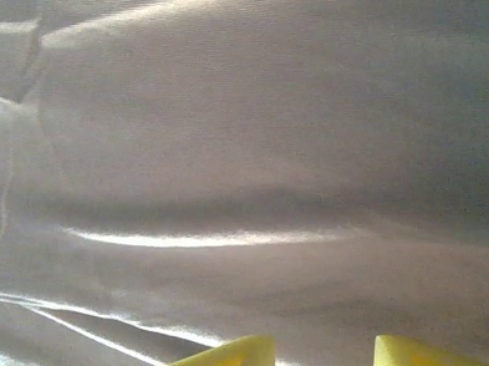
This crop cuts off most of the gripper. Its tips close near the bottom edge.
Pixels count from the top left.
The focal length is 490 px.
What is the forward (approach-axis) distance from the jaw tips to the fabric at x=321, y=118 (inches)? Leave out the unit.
1.6
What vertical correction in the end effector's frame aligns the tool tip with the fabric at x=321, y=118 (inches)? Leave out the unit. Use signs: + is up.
1.3
